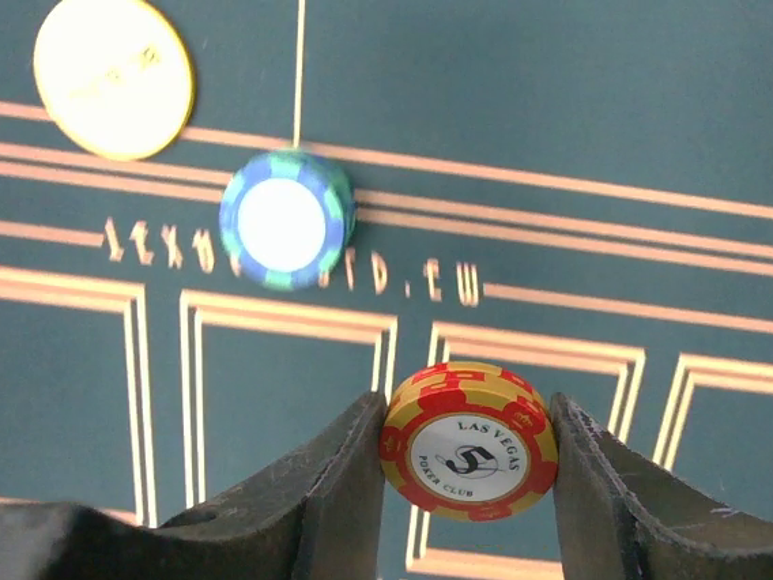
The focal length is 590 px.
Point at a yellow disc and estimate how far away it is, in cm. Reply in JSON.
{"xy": [109, 61], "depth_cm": 18.2}
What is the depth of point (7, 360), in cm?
21.9
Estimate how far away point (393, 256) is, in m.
0.206
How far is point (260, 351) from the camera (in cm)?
21.7
